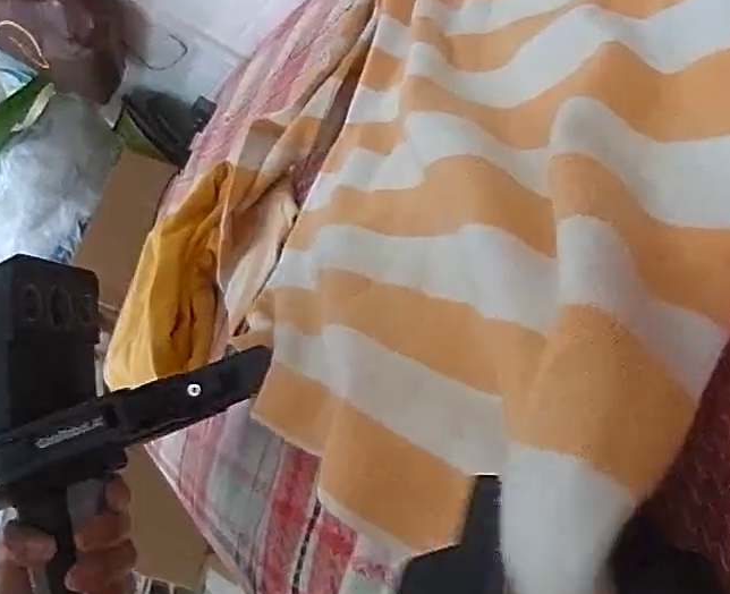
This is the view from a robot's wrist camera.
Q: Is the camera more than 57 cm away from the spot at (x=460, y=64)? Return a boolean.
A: False
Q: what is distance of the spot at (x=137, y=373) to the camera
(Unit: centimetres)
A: Roughly 54.6 cm
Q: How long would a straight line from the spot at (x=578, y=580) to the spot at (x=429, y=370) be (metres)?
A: Roughly 0.105 m
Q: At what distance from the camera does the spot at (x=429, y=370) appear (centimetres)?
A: Roughly 19.6 cm
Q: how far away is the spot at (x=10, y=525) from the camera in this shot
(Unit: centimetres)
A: Roughly 28.4 cm
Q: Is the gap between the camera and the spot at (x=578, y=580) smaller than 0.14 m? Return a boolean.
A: True
